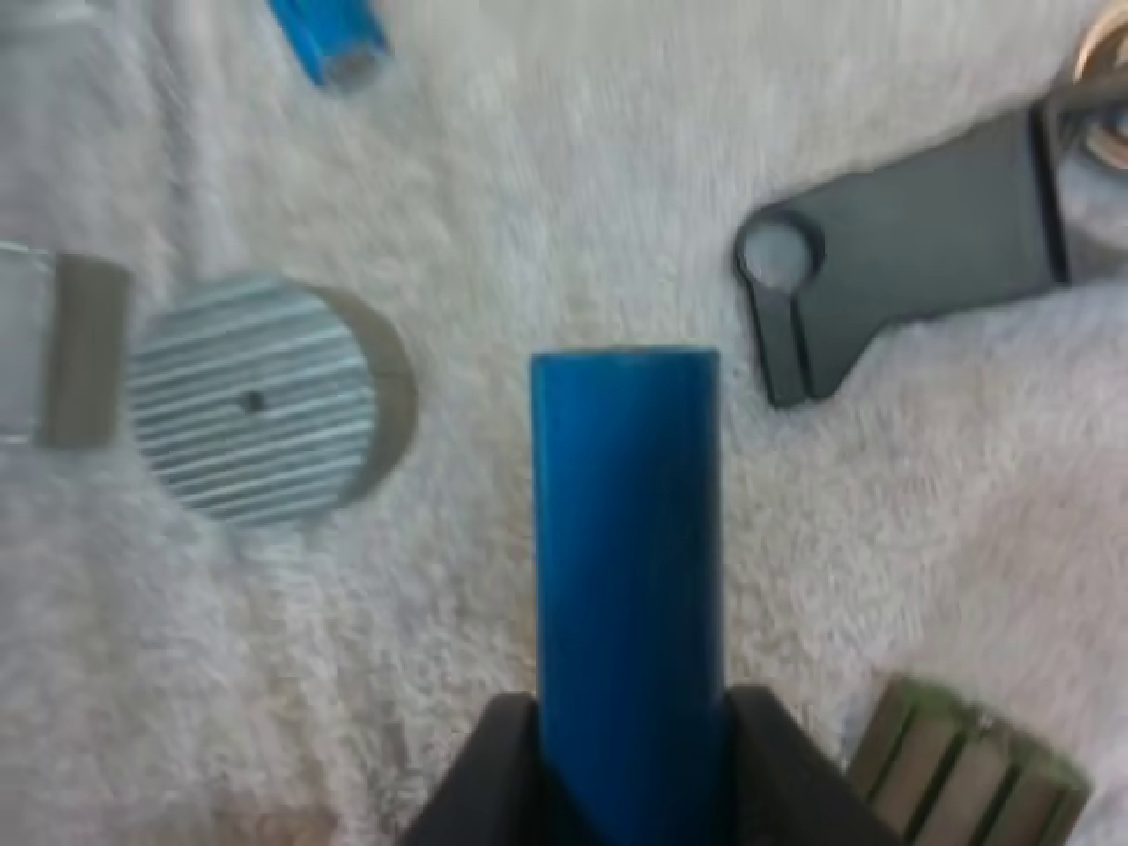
Where the blue cylinder at (x=624, y=418) is the reference, is the ribbed disc at (x=252, y=392) right or left of it in the photo? -> Left.
Toward the metal fixture at (x=957, y=228): must the blue cylinder at (x=624, y=418) shift left or right in the frame? -> Right.
Would a 2 cm gap between the fingers be too small for the ribbed disc at (x=252, y=392)? -> Yes.
Which vertical direction in the frame gets the metal fixture at (x=957, y=228) over to the blue cylinder at (x=624, y=418)? -> Down.
Judging by depth from the camera, is the ribbed disc at (x=252, y=392) closer or farther than the blue cylinder at (x=624, y=418)? -> Farther.
For the metal fixture at (x=957, y=228) to reach the ribbed disc at (x=252, y=392), which vertical direction in the image does it need to move? -> Down.
To be at the blue cylinder at (x=624, y=418), must the metal fixture at (x=957, y=228) go farther from the camera or closer to it? -> Closer.
